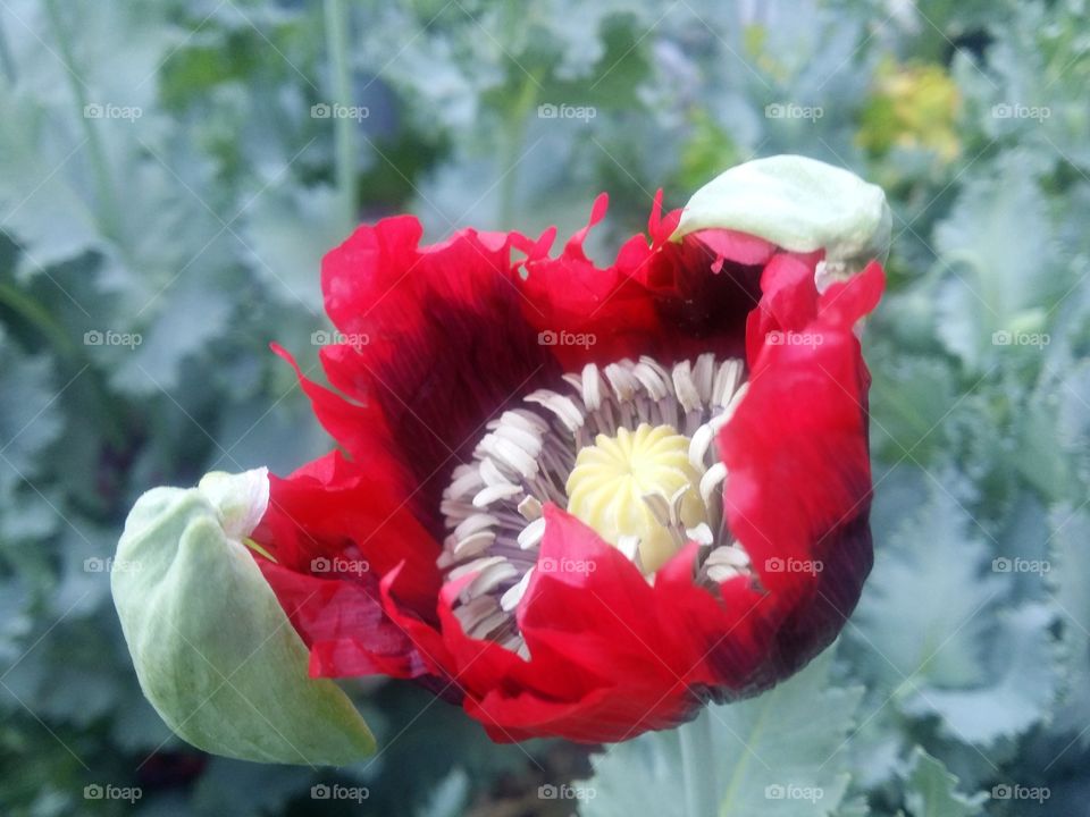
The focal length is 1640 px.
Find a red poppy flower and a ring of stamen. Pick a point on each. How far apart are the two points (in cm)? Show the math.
Red poppy flower: at (580, 472), depth: about 16.5 cm
Ring of stamen: at (561, 472), depth: about 17.5 cm
Gap in the image plane: about 0.2 cm
Depth gap = 17.5 - 16.5 = 1.0 cm
Total distance = sqrt(gap in the image plane^2 + depth gap^2) = sqrt(0.2^2 + 1.0^2) = 1.0 cm
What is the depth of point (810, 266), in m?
0.146
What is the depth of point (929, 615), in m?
0.192
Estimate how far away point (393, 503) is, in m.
0.165
